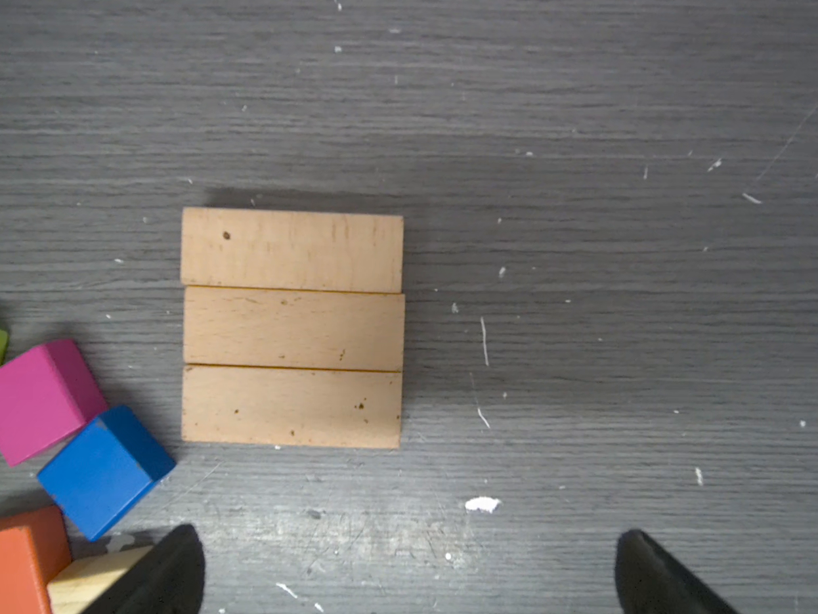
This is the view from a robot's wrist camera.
1. Which edge of the image, right or left, is the orange block at column 5, row 559 closer to than the gripper is?
left
2. What sign is the orange block at column 5, row 559's horizontal offset from centre if leftward counts as positive, negative or positive?
positive
